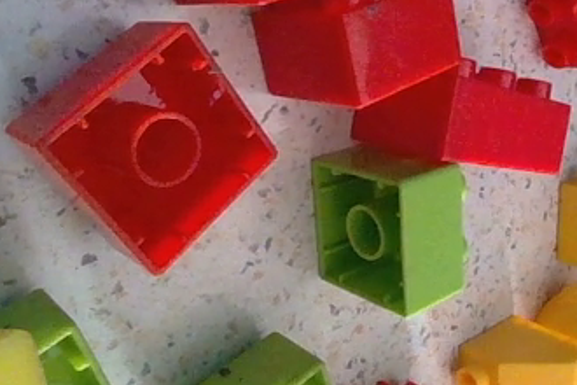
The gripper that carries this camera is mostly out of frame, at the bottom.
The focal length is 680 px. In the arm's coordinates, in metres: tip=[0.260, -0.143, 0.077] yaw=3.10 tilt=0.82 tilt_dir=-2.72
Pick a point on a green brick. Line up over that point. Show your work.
Green brick: pixel (392, 245)
Going straight down, the gripper lands at: (156, 249)
Error right in the image: about 0.044 m
Error up in the image: about -0.003 m
Image right, in the arm's axes = (cos(yaw), sin(yaw)) = (cos(3.10), sin(3.10)) = (-0.999, 0.042)
Image up, in the arm's axes = (-sin(yaw), cos(yaw)) = (-0.042, -0.999)
Move = error right * image right + error up * image up = 0.044 * (-0.999, 0.042) + (-0.003) * (-0.042, -0.999) = (-0.044, 0.005) m
New position = tip + move = (0.260, -0.143) + (-0.044, 0.005) = (0.216, -0.138) m
Length of the move = sqrt((-0.044)^2 + 0.005^2) = 0.044 m
Lined up before the move (within 0.02 m)? 0.044 >= 0.02, so no
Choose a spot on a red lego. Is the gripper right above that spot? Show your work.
Red lego: pixel (147, 132)
Going straight down, the gripper lands at: (156, 249)
Error right in the image: about -0.009 m
Error up in the image: about 0.028 m
Image right, in the arm's axes = (cos(yaw), sin(yaw)) = (cos(3.10), sin(3.10)) = (-0.999, 0.042)
Image up, in the arm's axes = (-sin(yaw), cos(yaw)) = (-0.042, -0.999)
Move = error right * image right + error up * image up = -0.009 * (-0.999, 0.042) + 0.028 * (-0.042, -0.999) = (0.008, -0.028) m
New position = tip + move = (0.260, -0.143) + (0.008, -0.028) = (0.268, -0.171) m
Length of the move = sqrt(0.008^2 + (-0.028)^2) = 0.029 m
Lined up (within 0.02 m)? 0.029 >= 0.02, so no
